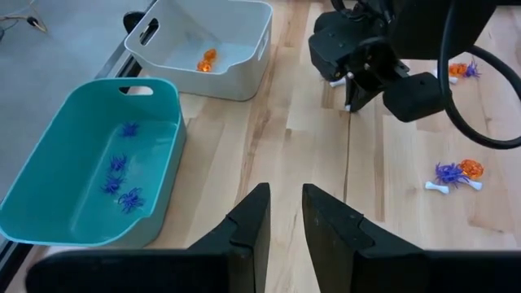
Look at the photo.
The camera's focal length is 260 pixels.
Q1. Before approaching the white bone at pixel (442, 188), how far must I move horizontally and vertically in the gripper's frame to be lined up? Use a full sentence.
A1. It's 19.9 centimeters to the right and 9.2 centimeters down in the gripper's frame.

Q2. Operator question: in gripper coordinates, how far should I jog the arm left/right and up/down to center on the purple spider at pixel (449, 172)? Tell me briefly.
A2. You'd move 21.3 centimeters to the right and 7.8 centimeters down.

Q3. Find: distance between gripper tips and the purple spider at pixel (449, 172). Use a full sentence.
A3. The purple spider at pixel (449, 172) lies roughly 29.5 centimeters from the fingertips.

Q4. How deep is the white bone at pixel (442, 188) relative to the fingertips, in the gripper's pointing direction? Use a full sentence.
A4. In the pointing direction, the distance still to close between the jaws and the white bone at pixel (442, 188) is 17.5 centimeters.

